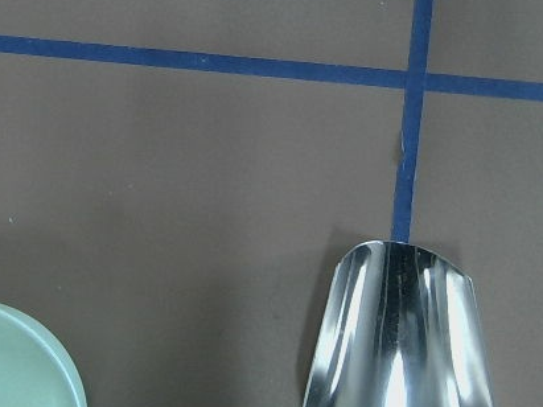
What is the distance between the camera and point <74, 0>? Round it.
13 inches
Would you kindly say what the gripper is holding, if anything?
Can't tell; no gripper fingers are clearly visible.
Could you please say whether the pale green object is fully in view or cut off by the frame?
Cut off by the frame.
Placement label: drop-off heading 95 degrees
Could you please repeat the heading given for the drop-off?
95 degrees.
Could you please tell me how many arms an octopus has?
An octopus has eight arms.
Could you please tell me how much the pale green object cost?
Can't tell from the photo.
